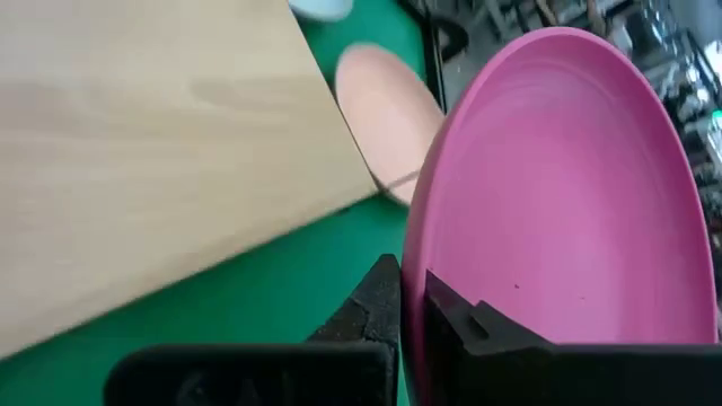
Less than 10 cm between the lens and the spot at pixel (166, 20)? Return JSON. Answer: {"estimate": false}
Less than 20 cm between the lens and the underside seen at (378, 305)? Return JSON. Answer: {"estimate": true}
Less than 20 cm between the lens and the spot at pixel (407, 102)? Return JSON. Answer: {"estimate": false}
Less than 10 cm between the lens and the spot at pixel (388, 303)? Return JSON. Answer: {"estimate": true}
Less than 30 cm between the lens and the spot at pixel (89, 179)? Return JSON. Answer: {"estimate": true}
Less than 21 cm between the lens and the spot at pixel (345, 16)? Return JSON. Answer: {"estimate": false}
